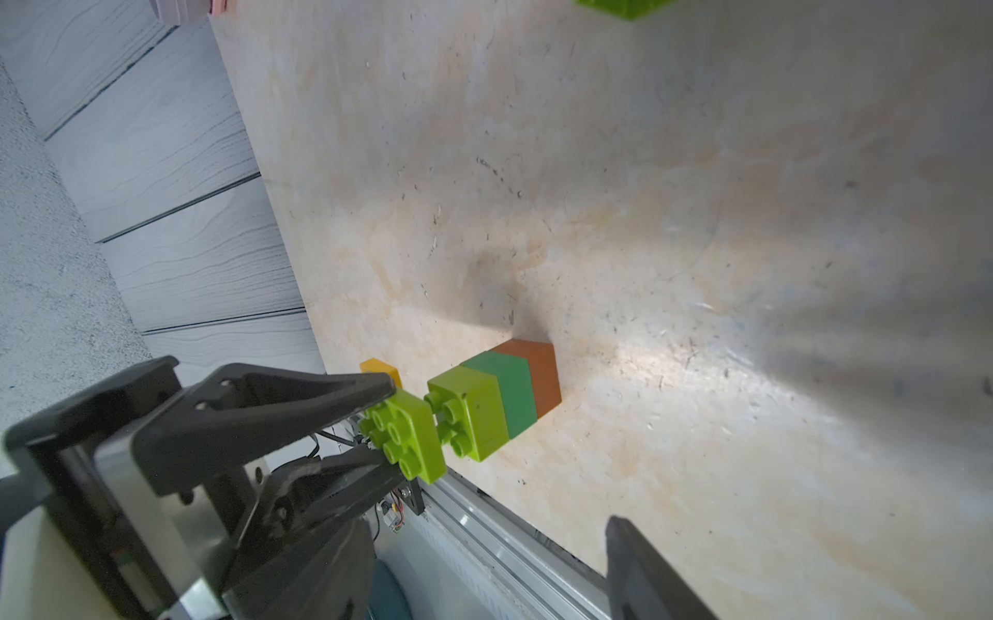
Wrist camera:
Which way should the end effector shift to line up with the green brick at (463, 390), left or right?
I'm going with left.
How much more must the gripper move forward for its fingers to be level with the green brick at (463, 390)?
Roughly 5.7 cm.
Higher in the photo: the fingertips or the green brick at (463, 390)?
In the photo, the green brick at (463, 390) appears higher than the fingertips.
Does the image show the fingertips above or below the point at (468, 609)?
In the image, the fingertips are above the point at (468, 609).
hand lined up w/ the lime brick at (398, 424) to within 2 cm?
no
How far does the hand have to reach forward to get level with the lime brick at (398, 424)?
4.2 cm.
